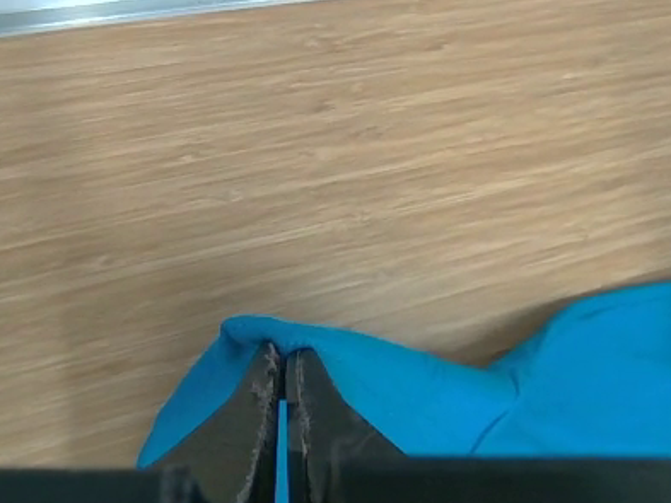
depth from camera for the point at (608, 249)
37.3 centimetres
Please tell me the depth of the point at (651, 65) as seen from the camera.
39.5 centimetres
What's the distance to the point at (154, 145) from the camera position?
29.6 centimetres
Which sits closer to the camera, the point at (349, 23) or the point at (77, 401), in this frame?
The point at (77, 401)
